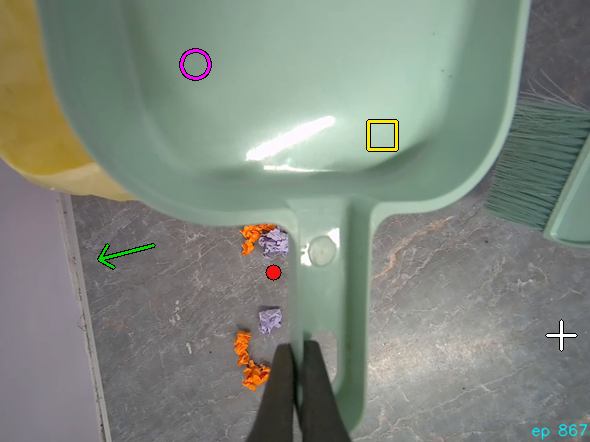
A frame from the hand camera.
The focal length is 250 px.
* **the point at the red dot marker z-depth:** 385 mm
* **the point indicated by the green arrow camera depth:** 427 mm
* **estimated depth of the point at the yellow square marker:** 101 mm
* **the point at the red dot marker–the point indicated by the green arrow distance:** 309 mm
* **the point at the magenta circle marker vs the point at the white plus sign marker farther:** the point at the white plus sign marker
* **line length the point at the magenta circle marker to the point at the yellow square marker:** 72 mm
